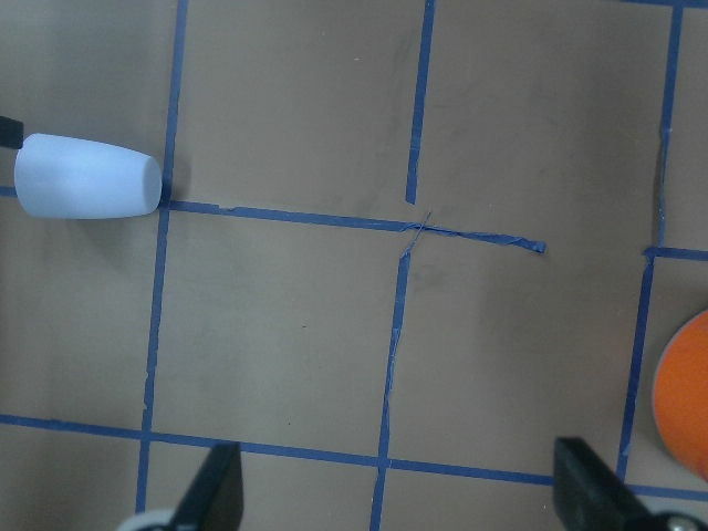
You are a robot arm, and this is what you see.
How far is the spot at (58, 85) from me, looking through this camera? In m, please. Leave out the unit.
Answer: 0.516
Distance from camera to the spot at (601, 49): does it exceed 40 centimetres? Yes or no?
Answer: Yes.
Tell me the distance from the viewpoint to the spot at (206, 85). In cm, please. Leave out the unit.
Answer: 50.9
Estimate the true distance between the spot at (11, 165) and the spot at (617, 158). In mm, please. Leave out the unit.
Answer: 605
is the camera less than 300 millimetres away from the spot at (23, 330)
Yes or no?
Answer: No.
